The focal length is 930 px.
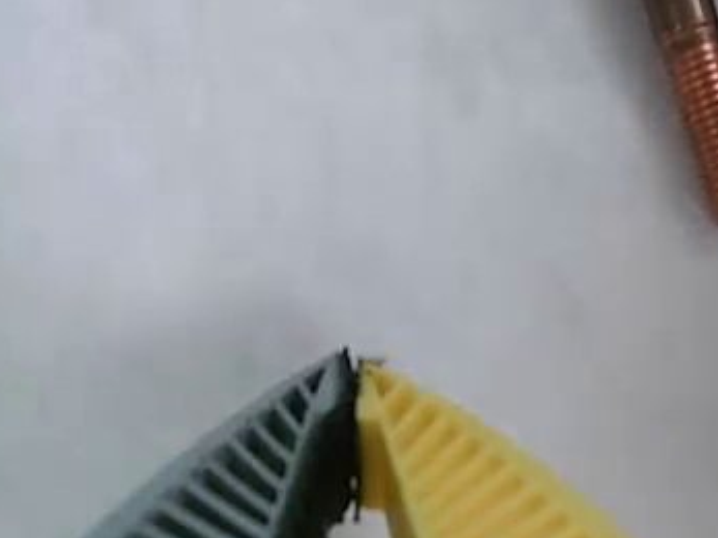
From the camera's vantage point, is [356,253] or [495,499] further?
[356,253]

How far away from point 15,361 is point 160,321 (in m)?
0.02

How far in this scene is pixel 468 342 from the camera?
0.470ft

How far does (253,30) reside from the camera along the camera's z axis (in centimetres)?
15.5

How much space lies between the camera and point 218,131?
0.15 meters

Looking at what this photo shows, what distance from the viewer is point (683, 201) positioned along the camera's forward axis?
0.14 meters

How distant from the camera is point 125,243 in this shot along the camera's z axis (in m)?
0.15

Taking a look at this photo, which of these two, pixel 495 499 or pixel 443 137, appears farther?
pixel 443 137

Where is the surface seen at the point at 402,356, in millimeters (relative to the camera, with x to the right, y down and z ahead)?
(7, 14, 145)

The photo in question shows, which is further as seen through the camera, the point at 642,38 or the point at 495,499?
the point at 642,38

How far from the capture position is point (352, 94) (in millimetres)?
151

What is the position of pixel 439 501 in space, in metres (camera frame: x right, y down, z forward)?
(0.009, 0.025, 0.100)

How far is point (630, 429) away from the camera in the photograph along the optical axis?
0.454ft

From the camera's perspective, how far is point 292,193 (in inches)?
5.91

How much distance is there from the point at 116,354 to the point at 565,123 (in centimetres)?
8.0

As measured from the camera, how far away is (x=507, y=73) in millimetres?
148

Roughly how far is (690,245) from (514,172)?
0.096 feet

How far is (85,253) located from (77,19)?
0.04 metres

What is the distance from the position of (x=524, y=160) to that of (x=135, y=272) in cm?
6.4

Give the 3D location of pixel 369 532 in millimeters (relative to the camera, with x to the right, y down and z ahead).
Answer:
(2, 39, 141)

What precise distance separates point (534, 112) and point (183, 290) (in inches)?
2.47
